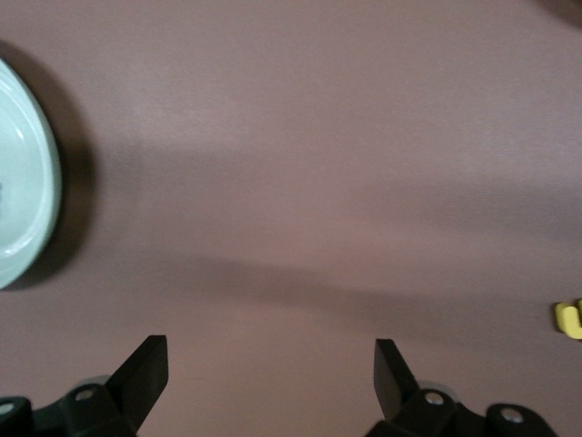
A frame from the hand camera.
**For alignment with the green plate located at (29,157), how should the TCP move across and up or down in its own frame? Reply in plain English.**
Translate 19 cm left and 10 cm up.

**How much more must the gripper move forward for its fingers to be level with the green plate located at (29,157)? Reply in plain English.**
It's 11 cm.

